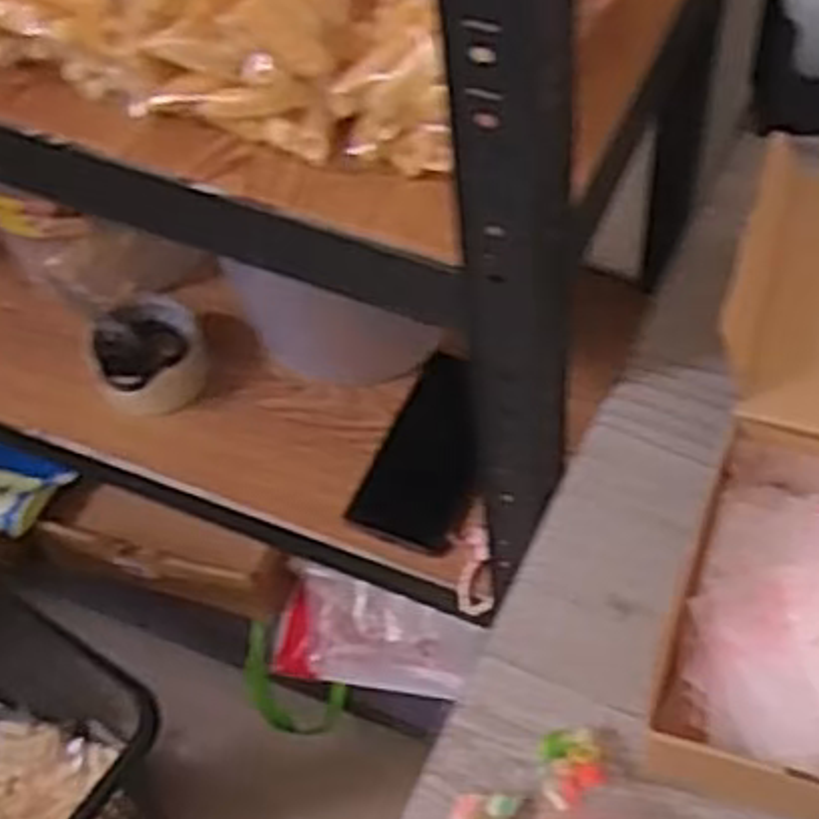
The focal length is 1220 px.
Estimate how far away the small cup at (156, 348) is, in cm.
94.1
